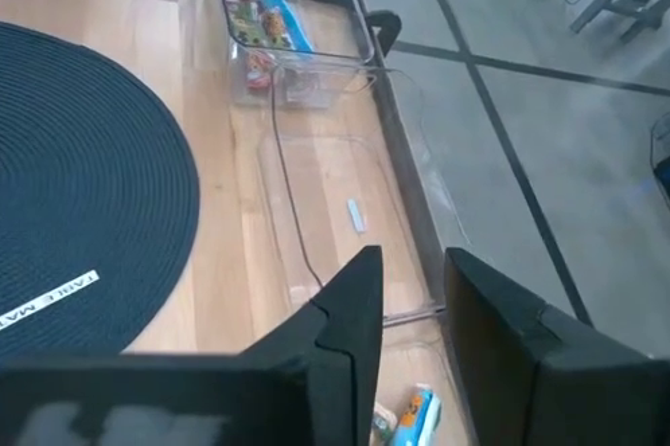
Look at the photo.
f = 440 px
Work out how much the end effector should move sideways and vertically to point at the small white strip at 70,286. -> Pointing the fingers straight at the small white strip at 70,286 calls for a shift of 24.9 cm to the left and 12.6 cm down.
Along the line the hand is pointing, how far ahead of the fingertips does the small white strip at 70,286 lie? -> Looking down the gripper's axis, the fingertips are behind the small white strip at 70,286 by 19.9 cm.
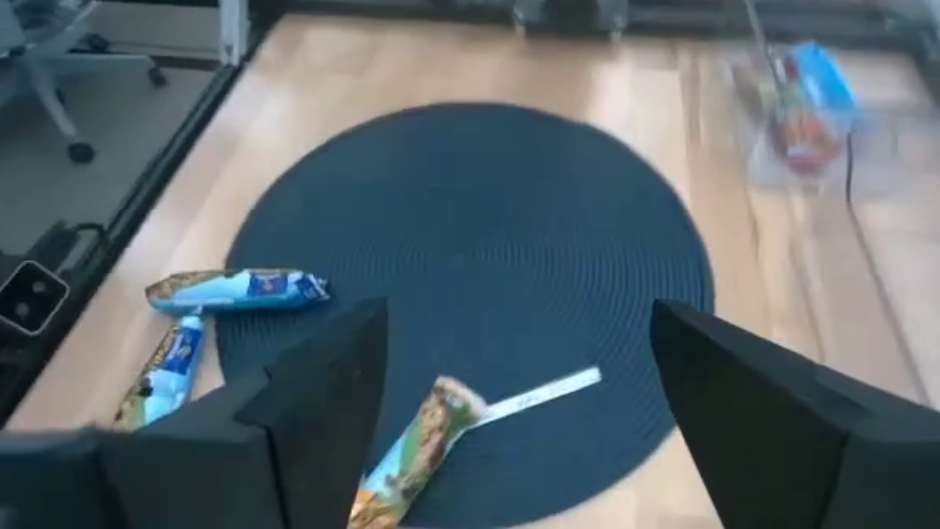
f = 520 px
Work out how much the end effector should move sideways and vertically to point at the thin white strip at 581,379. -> Pointing the fingers straight at the thin white strip at 581,379 calls for a shift of 6.0 cm to the right and 15.8 cm down.
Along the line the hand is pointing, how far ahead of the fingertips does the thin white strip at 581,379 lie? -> Looking down the gripper's axis, the fingertips are behind the thin white strip at 581,379 by 20.2 cm.
